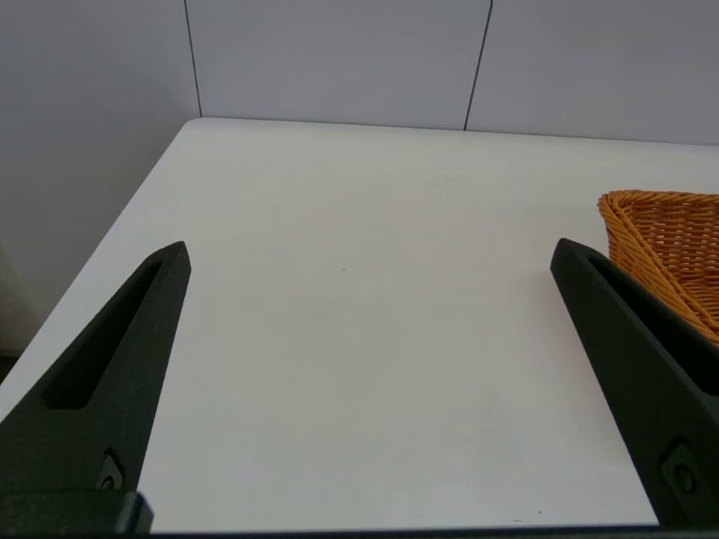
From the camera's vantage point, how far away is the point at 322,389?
348mm

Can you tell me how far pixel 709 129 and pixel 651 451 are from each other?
85.7 centimetres

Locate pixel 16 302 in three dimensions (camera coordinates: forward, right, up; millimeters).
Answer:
(940, -691, -66)

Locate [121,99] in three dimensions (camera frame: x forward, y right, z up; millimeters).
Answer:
(688, -345, 246)

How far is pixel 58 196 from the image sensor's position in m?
0.79

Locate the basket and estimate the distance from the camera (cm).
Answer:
(687, 231), 45.5 cm

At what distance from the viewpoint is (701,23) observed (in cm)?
65.6

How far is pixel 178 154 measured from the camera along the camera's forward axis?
597 millimetres

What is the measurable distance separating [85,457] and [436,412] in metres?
0.30

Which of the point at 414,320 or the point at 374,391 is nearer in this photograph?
the point at 374,391

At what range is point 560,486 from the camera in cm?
30.8

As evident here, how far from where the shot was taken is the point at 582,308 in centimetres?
11.3

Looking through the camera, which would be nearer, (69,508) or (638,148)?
(69,508)

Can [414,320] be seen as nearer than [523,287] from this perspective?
Yes

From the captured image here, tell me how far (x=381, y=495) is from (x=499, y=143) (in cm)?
56.2

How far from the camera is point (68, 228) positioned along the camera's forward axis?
82.8cm

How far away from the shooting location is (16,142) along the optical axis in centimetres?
72.7

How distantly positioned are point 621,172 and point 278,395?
22.71 inches
